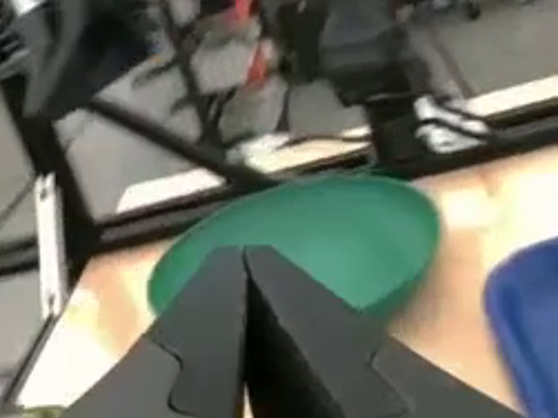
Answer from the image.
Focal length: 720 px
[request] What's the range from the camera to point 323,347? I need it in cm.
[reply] Around 7.5 centimeters
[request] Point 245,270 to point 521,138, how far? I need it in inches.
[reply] Around 25.6 inches
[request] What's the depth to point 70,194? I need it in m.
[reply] Around 0.749 meters
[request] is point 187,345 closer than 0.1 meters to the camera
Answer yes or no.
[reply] Yes
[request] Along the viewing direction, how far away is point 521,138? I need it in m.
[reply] Around 0.703 meters
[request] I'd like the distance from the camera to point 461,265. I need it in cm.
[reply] Around 56.9 centimeters
